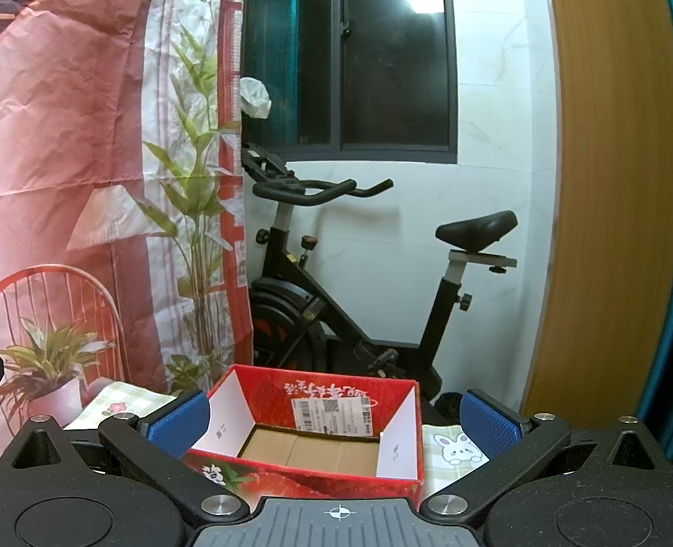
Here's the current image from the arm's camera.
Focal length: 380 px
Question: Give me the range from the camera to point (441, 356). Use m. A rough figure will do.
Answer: 1.48 meters

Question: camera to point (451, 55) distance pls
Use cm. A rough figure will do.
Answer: 128 centimeters

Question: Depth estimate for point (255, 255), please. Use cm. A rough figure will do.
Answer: 139 centimeters

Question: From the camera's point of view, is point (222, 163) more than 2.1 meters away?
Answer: No

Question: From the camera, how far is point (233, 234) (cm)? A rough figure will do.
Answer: 116 centimeters

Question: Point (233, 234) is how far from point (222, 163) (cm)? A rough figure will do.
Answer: 22 centimeters

